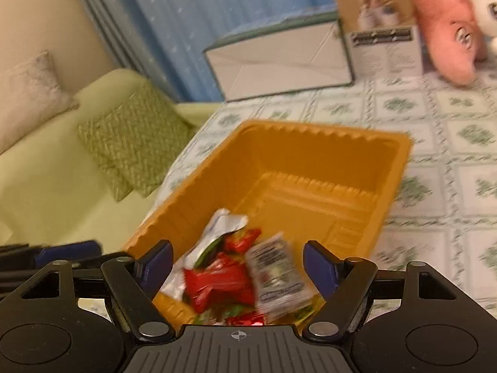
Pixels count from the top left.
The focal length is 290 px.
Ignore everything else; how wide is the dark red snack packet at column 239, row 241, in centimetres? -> Somewhere near 3.3 centimetres.
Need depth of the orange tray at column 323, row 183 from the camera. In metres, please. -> 0.328 metres from the camera.
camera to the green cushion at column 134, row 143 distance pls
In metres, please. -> 1.113 metres.
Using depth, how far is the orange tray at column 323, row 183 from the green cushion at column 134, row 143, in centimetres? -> roughly 95.0 centimetres
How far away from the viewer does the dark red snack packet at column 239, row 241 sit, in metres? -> Approximately 0.277 metres.
